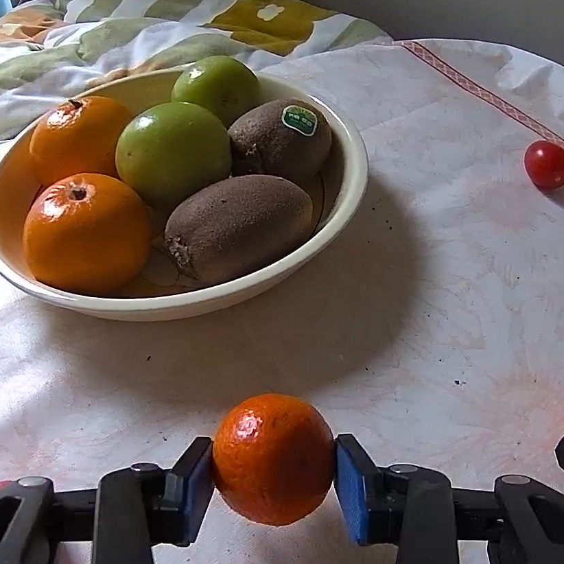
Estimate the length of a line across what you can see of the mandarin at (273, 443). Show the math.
Real size ≈ 3.7 cm
Endpoints: (273, 393), (273, 526)
Apparent size = 526 - 393 = 133 px
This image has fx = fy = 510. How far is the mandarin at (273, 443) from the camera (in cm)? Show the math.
Depth = focal length * real size / apparent size = 510 * 3.7 / 133 = 14.2 cm
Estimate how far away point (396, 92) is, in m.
0.347
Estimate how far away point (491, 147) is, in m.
0.310
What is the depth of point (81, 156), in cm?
23.2
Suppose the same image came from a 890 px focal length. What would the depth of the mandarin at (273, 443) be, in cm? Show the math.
Depth = focal length * real size / apparent size = 890 * 3.7 / 133 = 24.8 cm
